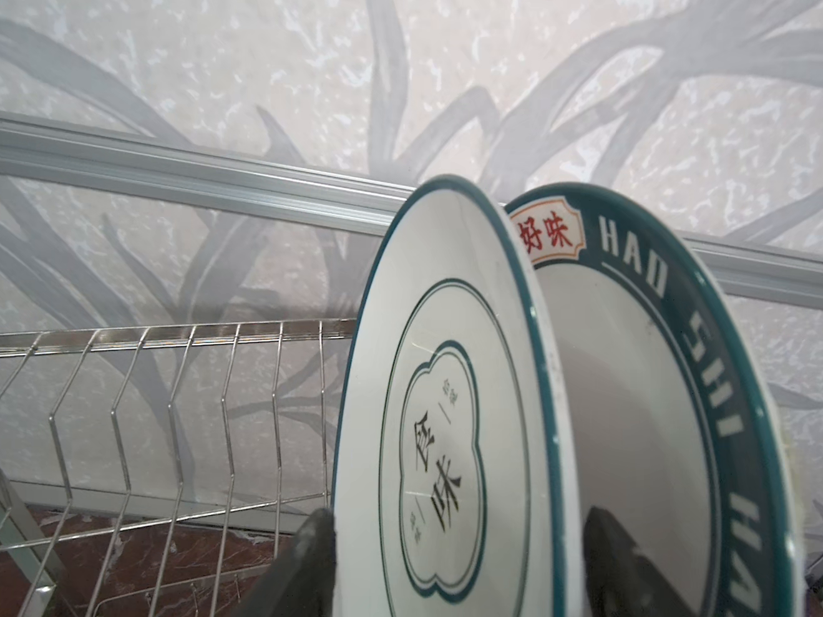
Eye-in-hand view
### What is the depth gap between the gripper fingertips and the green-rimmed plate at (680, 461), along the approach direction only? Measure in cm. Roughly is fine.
I'd say 2 centimeters.

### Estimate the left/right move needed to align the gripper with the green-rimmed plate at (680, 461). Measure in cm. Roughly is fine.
Around 6 centimeters right.

